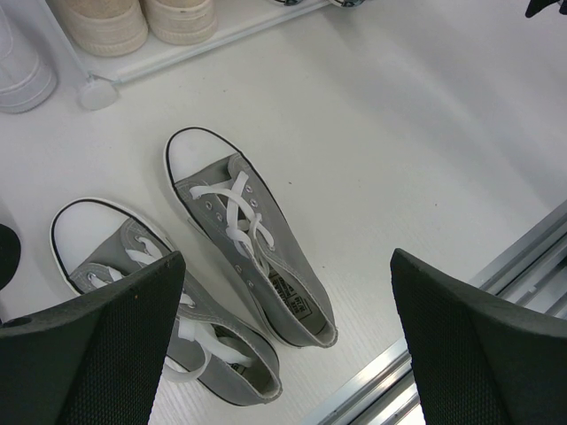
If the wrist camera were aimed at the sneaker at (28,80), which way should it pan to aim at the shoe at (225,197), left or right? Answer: Right
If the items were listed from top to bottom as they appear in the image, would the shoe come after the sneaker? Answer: Yes
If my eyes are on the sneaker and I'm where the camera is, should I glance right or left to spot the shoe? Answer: Right
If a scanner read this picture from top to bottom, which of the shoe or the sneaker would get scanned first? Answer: The sneaker
